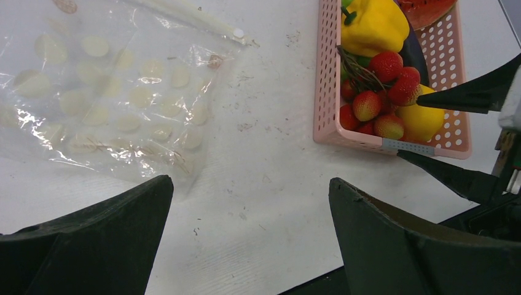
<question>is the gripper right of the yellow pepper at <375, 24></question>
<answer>No.</answer>
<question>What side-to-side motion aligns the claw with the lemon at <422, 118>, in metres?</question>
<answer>0.238 metres to the right.</answer>
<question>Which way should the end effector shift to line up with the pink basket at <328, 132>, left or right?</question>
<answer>Right.</answer>
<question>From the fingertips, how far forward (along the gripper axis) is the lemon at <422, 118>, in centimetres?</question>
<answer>19.8 centimetres.</answer>
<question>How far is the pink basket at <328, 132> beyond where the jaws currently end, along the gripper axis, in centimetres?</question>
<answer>15.4 centimetres.</answer>
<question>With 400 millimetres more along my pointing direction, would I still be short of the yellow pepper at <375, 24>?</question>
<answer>No.</answer>
